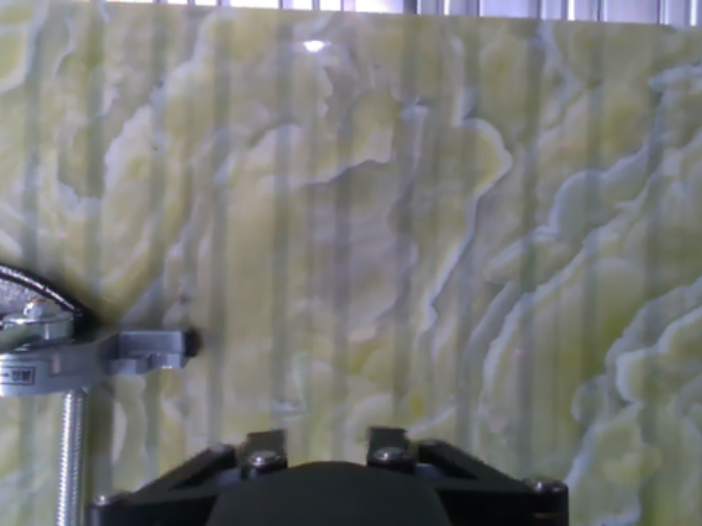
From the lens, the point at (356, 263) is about 42.7 cm away.
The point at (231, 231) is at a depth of 42.4 cm.
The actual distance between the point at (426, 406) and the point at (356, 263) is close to 10.4 cm.
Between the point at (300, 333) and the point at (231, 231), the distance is 8.0 cm.
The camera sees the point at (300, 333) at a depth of 42.7 cm.
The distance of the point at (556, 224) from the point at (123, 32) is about 30.3 cm.
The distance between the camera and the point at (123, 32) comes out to 41.9 cm.
